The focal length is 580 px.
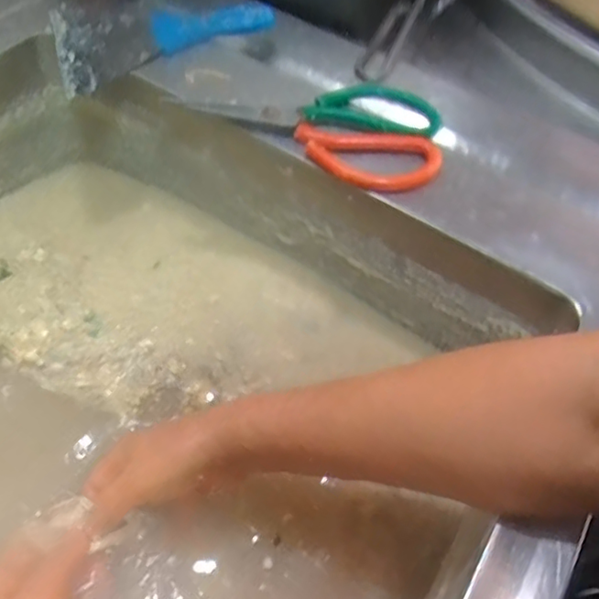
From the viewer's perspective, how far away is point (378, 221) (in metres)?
0.428

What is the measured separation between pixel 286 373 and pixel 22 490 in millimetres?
213

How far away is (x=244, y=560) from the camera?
16.48 inches

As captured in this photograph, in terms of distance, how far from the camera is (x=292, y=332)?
508 mm

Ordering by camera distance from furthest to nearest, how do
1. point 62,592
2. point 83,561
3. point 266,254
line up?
point 266,254 > point 83,561 > point 62,592

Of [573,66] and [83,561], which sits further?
[573,66]

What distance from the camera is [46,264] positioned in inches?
20.38

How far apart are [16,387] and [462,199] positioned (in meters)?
0.367

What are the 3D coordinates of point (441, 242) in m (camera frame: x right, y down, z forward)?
(0.098, -0.040, 0.404)

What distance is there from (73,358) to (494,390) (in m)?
0.347

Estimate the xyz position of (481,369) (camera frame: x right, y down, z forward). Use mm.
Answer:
(87, 33, 280)

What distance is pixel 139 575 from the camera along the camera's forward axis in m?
0.403

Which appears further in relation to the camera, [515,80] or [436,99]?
[515,80]

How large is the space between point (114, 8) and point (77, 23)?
0.037 meters

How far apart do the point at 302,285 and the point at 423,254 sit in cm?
13.9

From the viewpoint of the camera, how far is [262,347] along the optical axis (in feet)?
1.643

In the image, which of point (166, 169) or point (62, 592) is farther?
point (166, 169)

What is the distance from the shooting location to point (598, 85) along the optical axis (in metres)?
0.604

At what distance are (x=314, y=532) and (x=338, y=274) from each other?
0.214m

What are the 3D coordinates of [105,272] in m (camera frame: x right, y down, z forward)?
(-0.174, -0.024, 0.525)

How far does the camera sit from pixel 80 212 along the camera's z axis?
1.810ft

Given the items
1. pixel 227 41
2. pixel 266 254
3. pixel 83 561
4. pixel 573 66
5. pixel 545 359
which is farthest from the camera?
pixel 573 66

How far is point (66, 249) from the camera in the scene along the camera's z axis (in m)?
0.528
